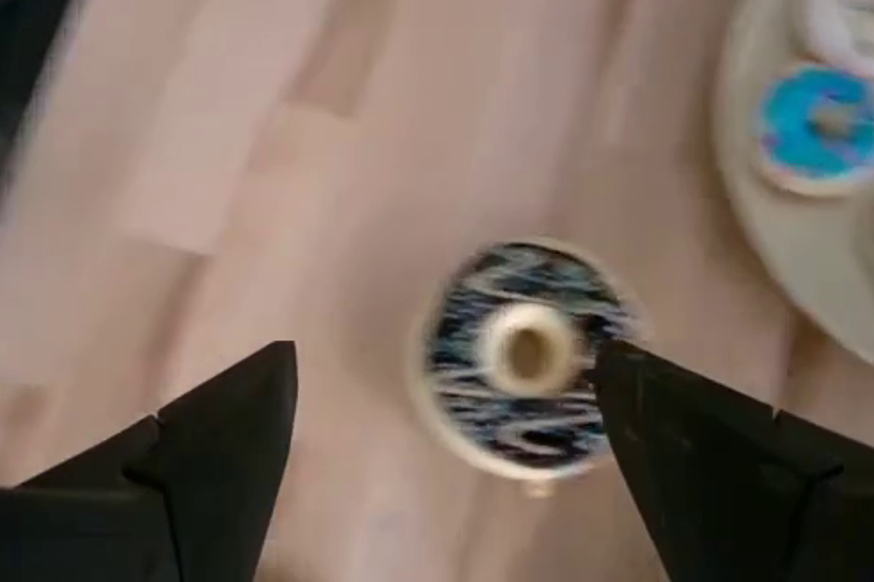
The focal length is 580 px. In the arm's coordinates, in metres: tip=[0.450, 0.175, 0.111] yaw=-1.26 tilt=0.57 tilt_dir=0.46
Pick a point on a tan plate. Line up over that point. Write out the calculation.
Tan plate: pixel (869, 281)
Spot straight below the gripper: (453, 370)
Error right in the image ≈ 0.154 m
Error up in the image ≈ 0.032 m
Image right, in the arm's axes = (cos(yaw), sin(yaw)) = (cos(-1.26), sin(-1.26)) = (0.306, -0.952)
Image up, in the arm's axes = (-sin(yaw), cos(yaw)) = (0.952, 0.306)
Move = error right × image right + error up × image up = 0.154 × (0.306, -0.952) + 0.032 × (0.952, 0.306) = (0.078, -0.137) m
New position = tip + move = (0.450, 0.175) + (0.078, -0.137) = (0.528, 0.038) m
Length of the move = √(0.078² + (-0.137)²) = 0.158 m
Already lined up (within 0.02 m)? 0.158 ≥ 0.02, so no
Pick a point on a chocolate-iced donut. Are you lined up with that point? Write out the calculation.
Chocolate-iced donut: pixel (522, 361)
Spot straight below the gripper: (453, 370)
Error right in the image ≈ 0.023 m
Error up in the image ≈ 0.003 m
Image right, in the arm's axes = (cos(yaw), sin(yaw)) = (cos(-1.26), sin(-1.26)) = (0.306, -0.952)
Image up, in the arm's axes = (-sin(yaw), cos(yaw)) = (0.952, 0.306)
Move = error right × image right + error up × image up = 0.023 × (0.306, -0.952) + 0.003 × (0.952, 0.306) = (0.010, -0.021) m
New position = tip + move = (0.450, 0.175) + (0.010, -0.021) = (0.460, 0.154) m
Length of the move = √(0.010² + (-0.021)²) = 0.023 m
Lined up (within 0.02 m)? 0.023 ≥ 0.02, so no
